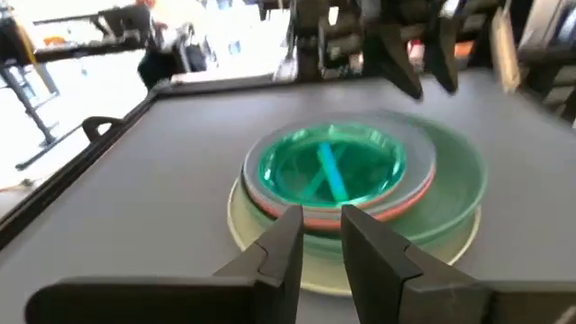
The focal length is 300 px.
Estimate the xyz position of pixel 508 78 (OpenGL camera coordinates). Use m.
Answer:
(0.404, 0.153, -0.538)

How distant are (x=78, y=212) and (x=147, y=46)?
68.93 inches

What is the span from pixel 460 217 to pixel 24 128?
366.5 centimetres

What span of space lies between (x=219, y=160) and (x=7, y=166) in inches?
110.47

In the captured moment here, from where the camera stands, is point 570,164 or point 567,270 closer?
point 567,270

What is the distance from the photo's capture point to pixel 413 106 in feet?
1.688

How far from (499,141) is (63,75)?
3.841 metres

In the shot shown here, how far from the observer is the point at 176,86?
728 mm

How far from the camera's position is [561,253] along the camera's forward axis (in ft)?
0.832

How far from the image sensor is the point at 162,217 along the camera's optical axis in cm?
36.2

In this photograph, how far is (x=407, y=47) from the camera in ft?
0.978

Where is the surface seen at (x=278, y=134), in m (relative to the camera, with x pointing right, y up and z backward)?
(-0.012, 0.034, -0.372)

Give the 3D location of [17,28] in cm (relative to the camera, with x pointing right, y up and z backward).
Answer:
(-151.8, 75.0, -169.2)

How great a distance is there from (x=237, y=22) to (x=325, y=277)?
9.992 ft

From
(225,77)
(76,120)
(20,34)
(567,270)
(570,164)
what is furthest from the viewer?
(76,120)

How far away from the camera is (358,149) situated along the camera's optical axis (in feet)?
1.170

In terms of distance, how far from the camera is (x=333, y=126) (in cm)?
37.1

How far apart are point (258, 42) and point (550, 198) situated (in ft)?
9.908

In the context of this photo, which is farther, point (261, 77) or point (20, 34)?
point (20, 34)

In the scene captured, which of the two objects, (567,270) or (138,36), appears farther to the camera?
(138,36)

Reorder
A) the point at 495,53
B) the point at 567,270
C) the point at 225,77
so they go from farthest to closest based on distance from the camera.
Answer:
1. the point at 225,77
2. the point at 495,53
3. the point at 567,270

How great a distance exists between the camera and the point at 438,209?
0.911 feet

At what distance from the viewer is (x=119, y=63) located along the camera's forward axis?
9.981 ft
